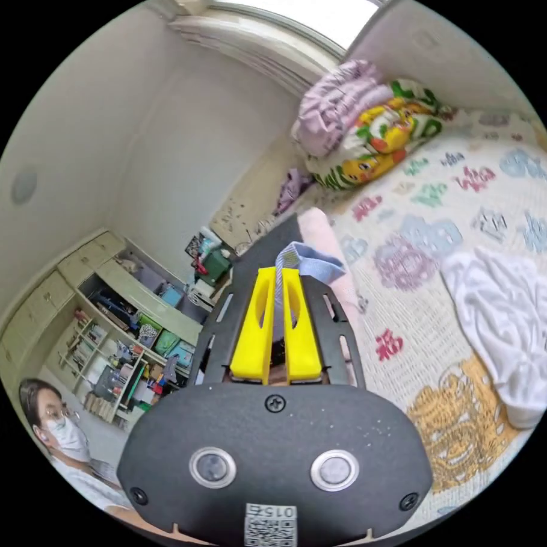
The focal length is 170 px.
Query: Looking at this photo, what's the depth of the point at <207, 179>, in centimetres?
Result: Roughly 178.5 cm
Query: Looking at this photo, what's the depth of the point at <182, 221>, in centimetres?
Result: Roughly 206.3 cm
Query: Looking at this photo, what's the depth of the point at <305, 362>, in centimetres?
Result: Roughly 6.1 cm
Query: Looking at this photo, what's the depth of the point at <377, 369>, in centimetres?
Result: Roughly 20.4 cm
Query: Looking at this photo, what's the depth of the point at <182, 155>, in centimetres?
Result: Roughly 162.7 cm
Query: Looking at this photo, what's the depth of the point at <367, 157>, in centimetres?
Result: Roughly 48.6 cm
